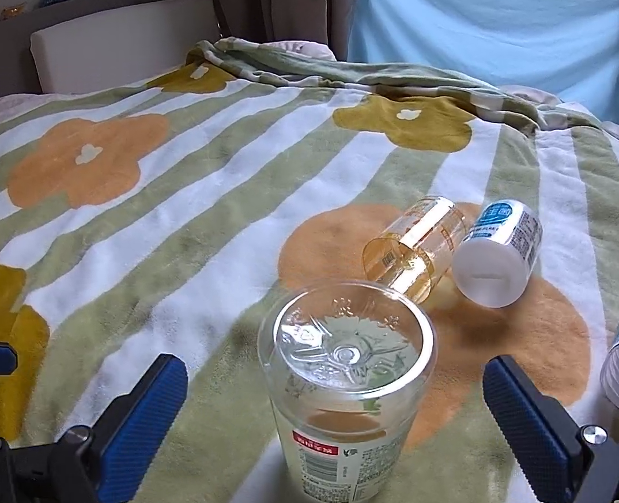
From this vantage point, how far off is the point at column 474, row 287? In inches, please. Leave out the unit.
9.6
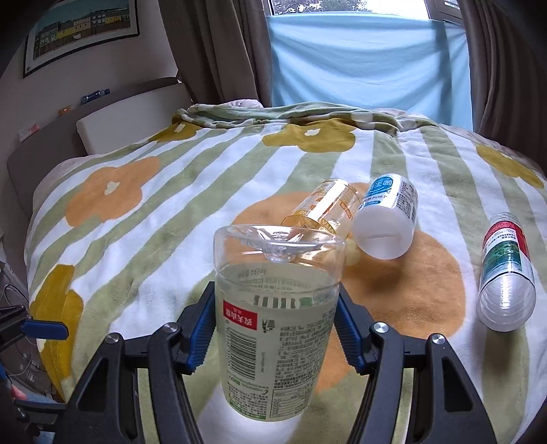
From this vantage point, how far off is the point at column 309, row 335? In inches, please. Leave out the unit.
3.0
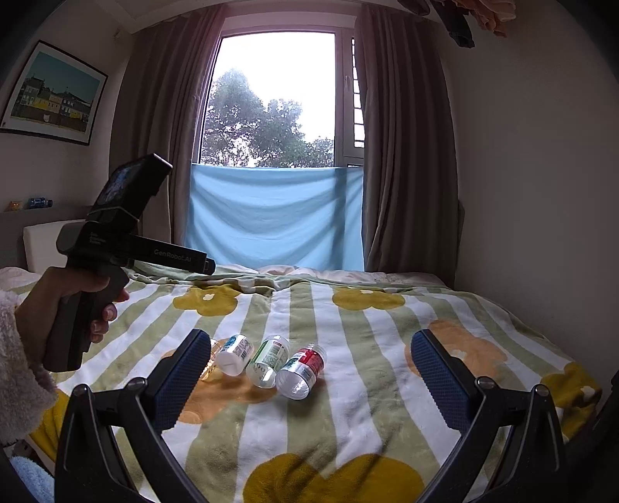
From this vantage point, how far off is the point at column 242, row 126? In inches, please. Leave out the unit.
49.4
